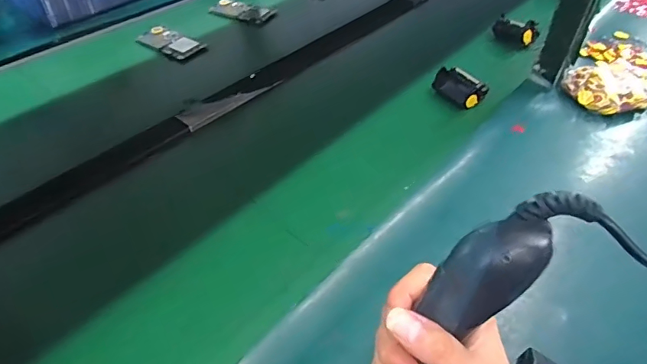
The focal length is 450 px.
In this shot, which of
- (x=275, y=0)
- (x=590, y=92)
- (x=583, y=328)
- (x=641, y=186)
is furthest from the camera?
(x=275, y=0)

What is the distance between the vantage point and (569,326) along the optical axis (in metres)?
0.437

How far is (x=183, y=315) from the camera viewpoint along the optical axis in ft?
1.449

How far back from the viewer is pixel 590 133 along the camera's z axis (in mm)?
642

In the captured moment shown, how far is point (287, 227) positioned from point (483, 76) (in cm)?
58.1

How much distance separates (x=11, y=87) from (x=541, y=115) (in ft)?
2.636

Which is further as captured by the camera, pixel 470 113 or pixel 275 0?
pixel 275 0

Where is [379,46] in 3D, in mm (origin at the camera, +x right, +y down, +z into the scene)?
(113, -273, 913)

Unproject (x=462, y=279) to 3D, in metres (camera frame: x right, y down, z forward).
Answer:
(0.076, 0.053, 0.247)

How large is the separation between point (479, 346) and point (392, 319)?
62 millimetres

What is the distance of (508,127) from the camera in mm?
661

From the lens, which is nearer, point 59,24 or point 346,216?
point 346,216

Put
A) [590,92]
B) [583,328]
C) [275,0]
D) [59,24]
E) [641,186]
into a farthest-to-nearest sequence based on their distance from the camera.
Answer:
1. [275,0]
2. [59,24]
3. [590,92]
4. [641,186]
5. [583,328]

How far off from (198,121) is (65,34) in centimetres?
39.5

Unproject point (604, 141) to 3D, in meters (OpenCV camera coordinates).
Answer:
(0.388, -0.055, 0.625)

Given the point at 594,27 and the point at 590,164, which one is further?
the point at 594,27

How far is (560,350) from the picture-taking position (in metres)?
0.429

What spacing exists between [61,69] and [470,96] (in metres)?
0.664

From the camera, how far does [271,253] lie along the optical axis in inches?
18.81

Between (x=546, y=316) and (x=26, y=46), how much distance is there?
0.905 meters

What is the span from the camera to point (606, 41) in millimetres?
826

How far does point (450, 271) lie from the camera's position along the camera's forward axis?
251 millimetres

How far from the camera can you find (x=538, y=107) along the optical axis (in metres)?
0.678
